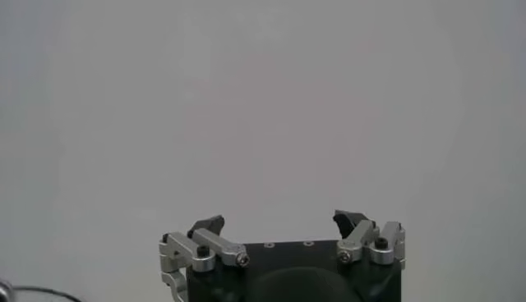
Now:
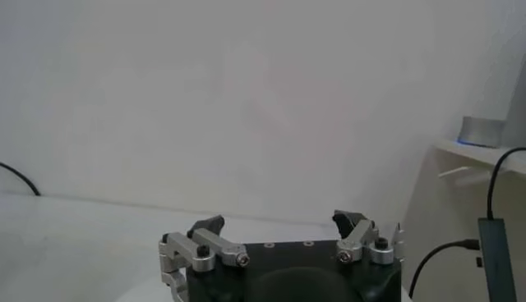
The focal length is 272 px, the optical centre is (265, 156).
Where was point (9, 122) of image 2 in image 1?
[72, 250]
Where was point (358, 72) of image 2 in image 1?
[441, 166]
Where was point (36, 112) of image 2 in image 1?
[95, 237]
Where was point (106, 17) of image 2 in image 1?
[155, 141]
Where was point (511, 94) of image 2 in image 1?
out of view
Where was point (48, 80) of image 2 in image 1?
[105, 206]
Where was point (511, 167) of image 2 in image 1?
out of view
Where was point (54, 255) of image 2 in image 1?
out of view
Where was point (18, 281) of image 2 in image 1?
out of view
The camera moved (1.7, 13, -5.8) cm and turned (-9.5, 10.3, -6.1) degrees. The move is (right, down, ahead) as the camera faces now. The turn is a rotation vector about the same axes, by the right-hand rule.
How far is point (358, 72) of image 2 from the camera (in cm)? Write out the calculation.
In image 1: (441, 166)
Lens distortion: small
Without the rotation = (441, 166) rotated by (9.5, -10.3, 6.1) degrees = (379, 136)
Disparity in y = 136 - 72 = 64 px
Pixels from centre = 136 - 156 = -20 px
Depth = (focal length * move down - pixels from centre * move ahead) / disparity = (272 * 13 - (-20) * (-5.8)) / 64 = (3536 - 116) / 64 = 3420 / 64 = 53.4 cm
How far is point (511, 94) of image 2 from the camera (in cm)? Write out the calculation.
In image 1: out of view, so can't triangulate
Depth: about 52.8 cm
